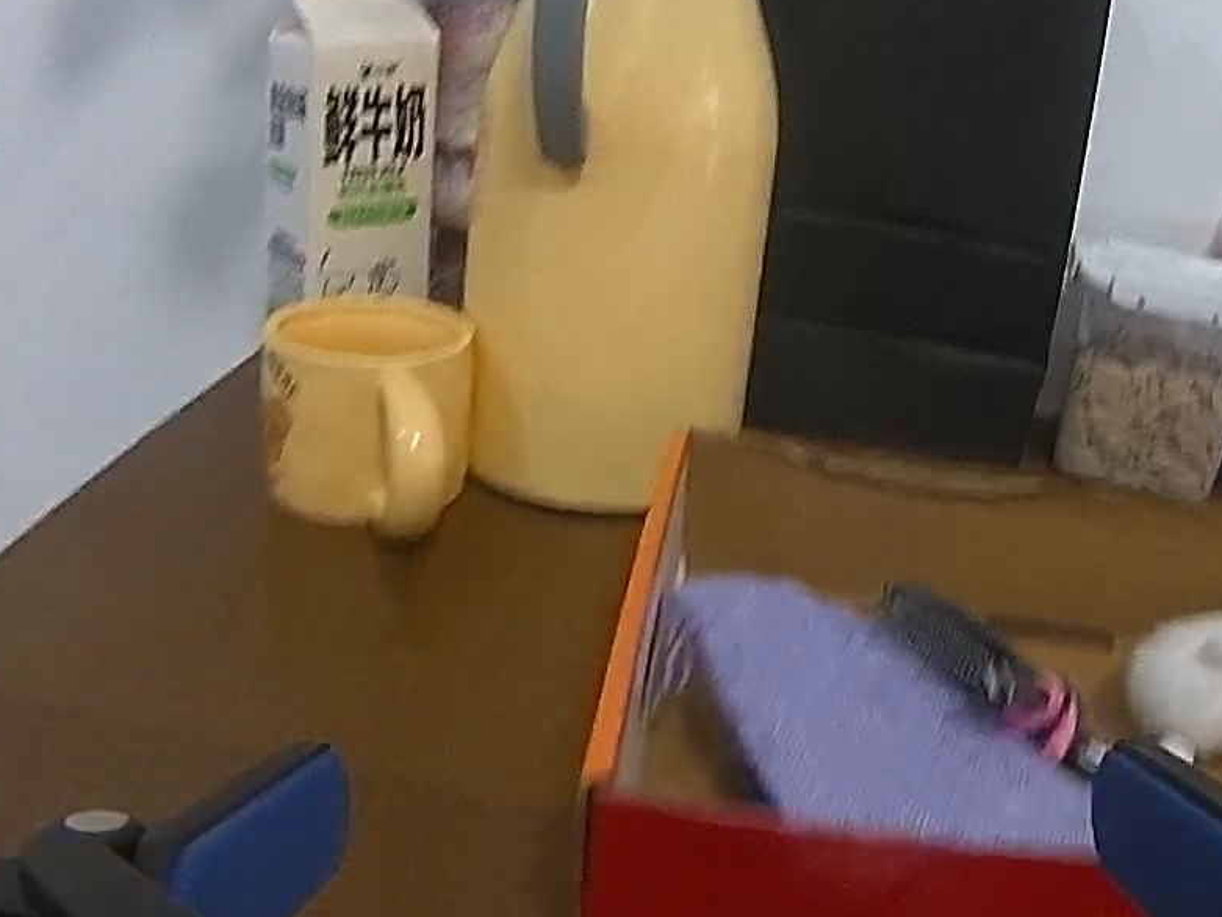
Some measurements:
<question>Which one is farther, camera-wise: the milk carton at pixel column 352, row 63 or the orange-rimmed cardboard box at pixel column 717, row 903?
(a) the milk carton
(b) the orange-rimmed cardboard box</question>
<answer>a</answer>
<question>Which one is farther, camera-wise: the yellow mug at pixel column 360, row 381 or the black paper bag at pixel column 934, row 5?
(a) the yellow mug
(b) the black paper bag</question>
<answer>b</answer>
